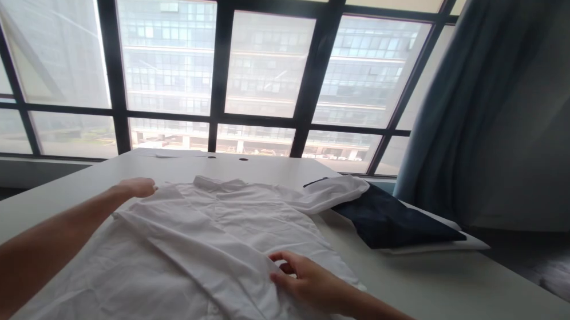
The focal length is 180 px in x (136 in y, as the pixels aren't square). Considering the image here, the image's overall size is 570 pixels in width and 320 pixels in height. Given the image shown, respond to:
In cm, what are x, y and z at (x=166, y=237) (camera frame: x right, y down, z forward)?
(-24.1, 21.5, 33.4)

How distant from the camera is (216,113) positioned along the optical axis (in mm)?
1470

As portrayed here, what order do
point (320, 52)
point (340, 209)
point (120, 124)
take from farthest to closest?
point (320, 52) → point (120, 124) → point (340, 209)

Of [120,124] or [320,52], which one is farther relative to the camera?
[320,52]

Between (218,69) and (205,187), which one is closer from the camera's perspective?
(205,187)

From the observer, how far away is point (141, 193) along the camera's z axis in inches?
13.60

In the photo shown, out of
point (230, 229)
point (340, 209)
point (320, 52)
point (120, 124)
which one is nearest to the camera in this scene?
point (230, 229)

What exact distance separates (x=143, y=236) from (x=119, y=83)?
1.65 m

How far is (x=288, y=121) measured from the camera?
1.72 m

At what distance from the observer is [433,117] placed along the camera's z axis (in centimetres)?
191.0

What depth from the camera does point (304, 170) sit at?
1.15 m

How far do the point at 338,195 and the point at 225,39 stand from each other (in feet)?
5.41

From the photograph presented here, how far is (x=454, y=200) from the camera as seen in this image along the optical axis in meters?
2.20

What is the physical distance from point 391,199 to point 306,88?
4.576 ft

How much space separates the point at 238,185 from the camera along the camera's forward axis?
0.67 metres

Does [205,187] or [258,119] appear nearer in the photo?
[205,187]

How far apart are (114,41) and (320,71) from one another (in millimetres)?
1588

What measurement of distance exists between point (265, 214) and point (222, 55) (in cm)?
159.0

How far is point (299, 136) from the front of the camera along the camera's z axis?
5.921 feet

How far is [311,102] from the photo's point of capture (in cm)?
170.9

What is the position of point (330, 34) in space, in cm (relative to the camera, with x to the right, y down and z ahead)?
(34.6, -135.3, 158.9)

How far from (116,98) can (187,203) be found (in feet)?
4.98

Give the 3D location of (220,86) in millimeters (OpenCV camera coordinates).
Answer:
(-518, -806, 1395)
